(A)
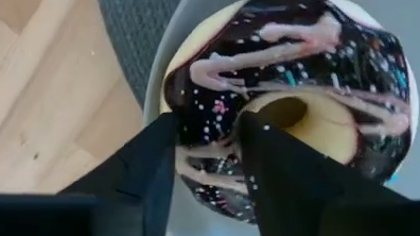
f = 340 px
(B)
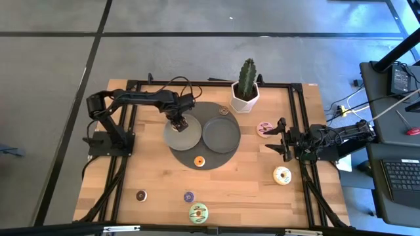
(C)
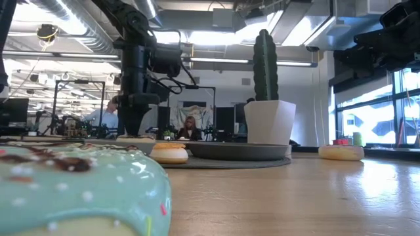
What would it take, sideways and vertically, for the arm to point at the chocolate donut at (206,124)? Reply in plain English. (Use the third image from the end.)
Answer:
The planar move that aligns the end effector with the chocolate donut at (206,124) is 0.1 cm to the left and 0.3 cm up.
